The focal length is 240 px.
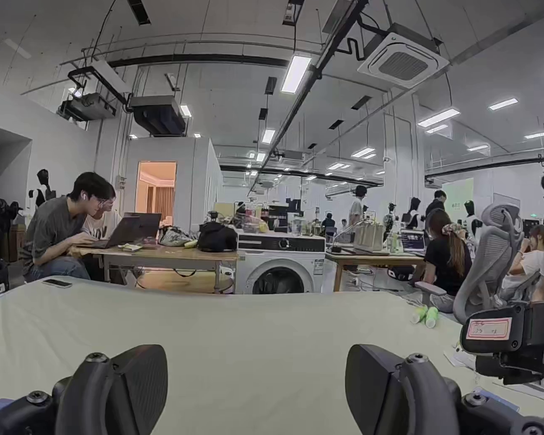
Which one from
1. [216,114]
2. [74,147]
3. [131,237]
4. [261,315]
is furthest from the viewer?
[216,114]

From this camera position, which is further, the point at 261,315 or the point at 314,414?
the point at 261,315

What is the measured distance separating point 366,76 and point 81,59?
7028mm

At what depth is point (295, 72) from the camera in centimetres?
350.5

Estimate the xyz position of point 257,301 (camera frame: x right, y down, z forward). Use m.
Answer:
(-0.067, 0.391, 1.069)

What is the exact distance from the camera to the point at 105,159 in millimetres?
4972

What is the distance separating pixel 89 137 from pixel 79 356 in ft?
21.380

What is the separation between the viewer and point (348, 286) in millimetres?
3364

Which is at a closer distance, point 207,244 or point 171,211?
point 207,244

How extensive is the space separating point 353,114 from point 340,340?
9033 mm

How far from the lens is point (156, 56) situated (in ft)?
10.582

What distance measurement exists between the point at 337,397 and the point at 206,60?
4469 millimetres

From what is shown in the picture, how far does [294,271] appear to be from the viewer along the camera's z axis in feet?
5.005

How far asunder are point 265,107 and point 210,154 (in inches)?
118.47

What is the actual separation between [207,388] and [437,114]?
18.768ft

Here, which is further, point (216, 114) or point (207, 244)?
point (216, 114)

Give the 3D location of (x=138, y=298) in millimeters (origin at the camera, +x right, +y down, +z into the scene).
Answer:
(-584, 350, 896)

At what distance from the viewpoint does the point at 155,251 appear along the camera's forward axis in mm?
1198

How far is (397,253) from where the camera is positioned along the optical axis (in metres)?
1.744

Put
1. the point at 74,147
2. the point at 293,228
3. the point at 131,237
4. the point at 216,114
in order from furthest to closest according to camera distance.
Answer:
1. the point at 216,114
2. the point at 74,147
3. the point at 293,228
4. the point at 131,237

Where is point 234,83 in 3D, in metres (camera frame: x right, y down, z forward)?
(-1.071, -4.186, 6.664)

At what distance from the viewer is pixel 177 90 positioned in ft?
21.704

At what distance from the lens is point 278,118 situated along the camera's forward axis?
8.707 meters
